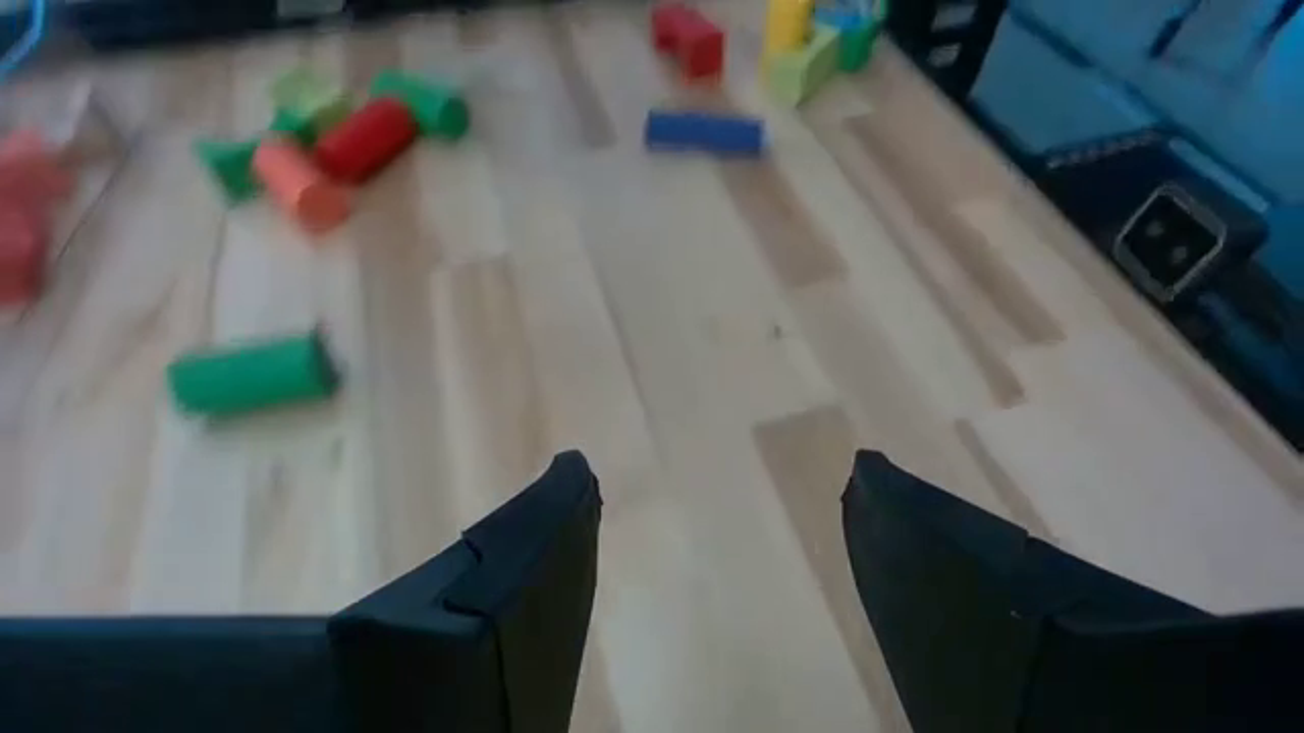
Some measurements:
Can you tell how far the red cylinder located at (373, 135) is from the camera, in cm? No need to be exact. 40 centimeters from the camera.
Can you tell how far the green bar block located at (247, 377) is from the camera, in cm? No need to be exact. 29 centimeters from the camera.
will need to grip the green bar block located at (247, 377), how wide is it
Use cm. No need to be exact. Something like 3 centimeters.
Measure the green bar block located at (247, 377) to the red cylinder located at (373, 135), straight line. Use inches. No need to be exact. Looks like 7 inches.
